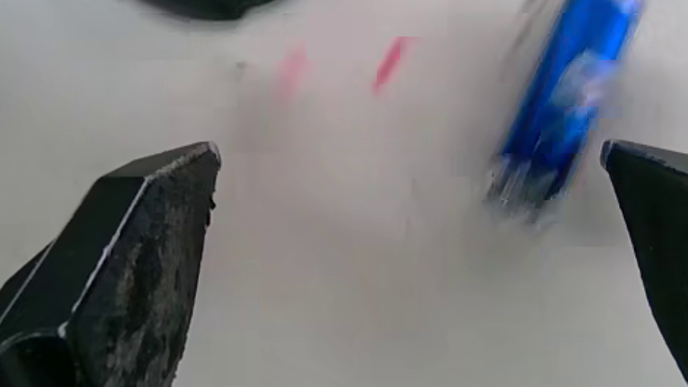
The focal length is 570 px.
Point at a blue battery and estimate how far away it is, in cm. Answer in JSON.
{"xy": [598, 16], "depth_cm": 10.8}
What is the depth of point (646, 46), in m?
0.111
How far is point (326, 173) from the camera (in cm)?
11.4
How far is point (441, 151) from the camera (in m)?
0.112
